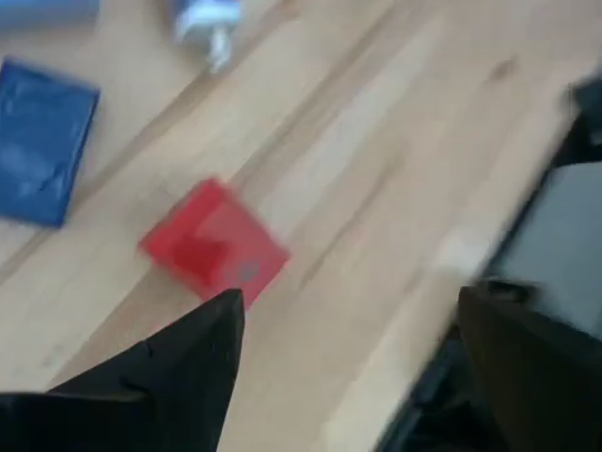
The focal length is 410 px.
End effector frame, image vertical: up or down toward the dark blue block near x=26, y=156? up
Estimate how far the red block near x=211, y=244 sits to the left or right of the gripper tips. left: 2.2 inches
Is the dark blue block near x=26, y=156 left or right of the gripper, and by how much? left: 4.9 inches
